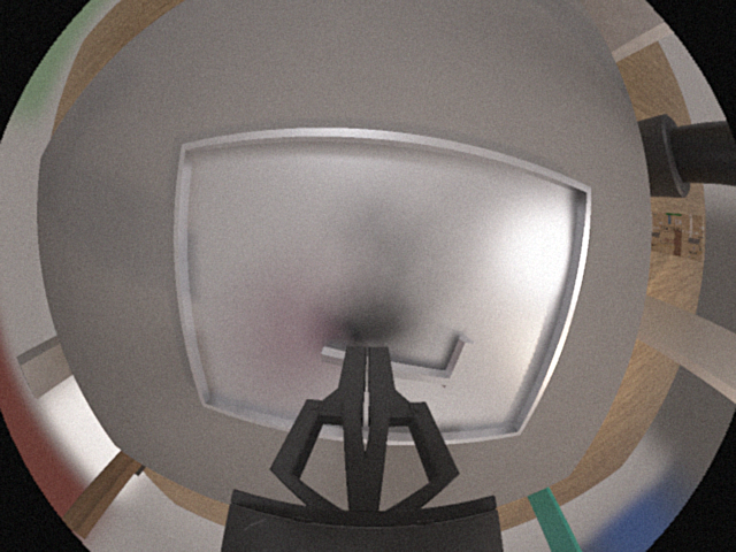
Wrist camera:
Query: Compute the norm of the vector from the hex key seen at x=416, y=370 to the tray seen at x=374, y=271.
(1) 3.4 centimetres (2) 17.9 centimetres (3) 10.3 centimetres (4) 5.9 centimetres
Result: (4) 5.9 centimetres
Query: Does the tray seen at x=374, y=271 sit beyond the 22 centimetres mark from the camera?
(1) Yes (2) No
Result: (2) No
Query: Along the viewing direction, how far away is the hex key seen at x=416, y=370?
(1) 19.7 centimetres (2) 12.5 centimetres (3) 31.2 centimetres
Result: (2) 12.5 centimetres
Query: Estimate the distance from the camera to the surface at x=329, y=64.
(1) 6.0 centimetres (2) 9.9 centimetres
Result: (2) 9.9 centimetres
Query: What's the distance to the surface at x=231, y=54 from the camera position?
(1) 9.5 centimetres (2) 6.3 centimetres
Result: (1) 9.5 centimetres
Query: The surface at x=634, y=265 — depth?
(1) 6.5 centimetres (2) 2.1 centimetres (3) 3.7 centimetres (4) 11.5 centimetres
Result: (4) 11.5 centimetres
